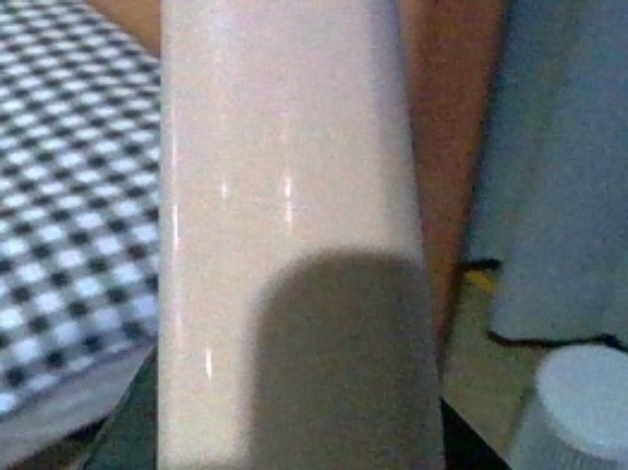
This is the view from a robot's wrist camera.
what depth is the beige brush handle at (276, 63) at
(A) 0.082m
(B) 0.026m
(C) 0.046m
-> A
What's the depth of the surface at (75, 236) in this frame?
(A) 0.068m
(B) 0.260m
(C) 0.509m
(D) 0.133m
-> C
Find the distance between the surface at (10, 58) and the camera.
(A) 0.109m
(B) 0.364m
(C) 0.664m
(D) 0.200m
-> C
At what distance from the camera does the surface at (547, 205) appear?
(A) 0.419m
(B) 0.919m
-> B
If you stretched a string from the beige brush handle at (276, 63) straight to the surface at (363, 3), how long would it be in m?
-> 0.011m
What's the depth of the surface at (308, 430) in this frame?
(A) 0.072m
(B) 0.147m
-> A
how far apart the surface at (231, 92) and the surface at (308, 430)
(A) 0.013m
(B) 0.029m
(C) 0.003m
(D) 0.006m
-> B
